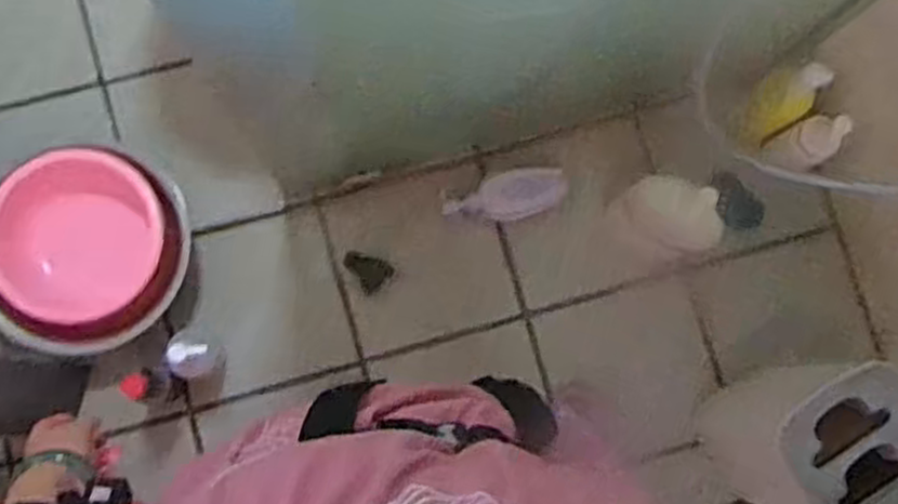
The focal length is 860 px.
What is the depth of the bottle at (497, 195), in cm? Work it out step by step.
Edge pixels: (443, 213), (567, 180)
Physical span ≈ 23.4 cm
Apparent span = √((567 − 443)² + (213 − 180)²) = 128 px
Distance = focal length × physical span / apparent span = 860 × 23.4 / 128 = 157.2 cm
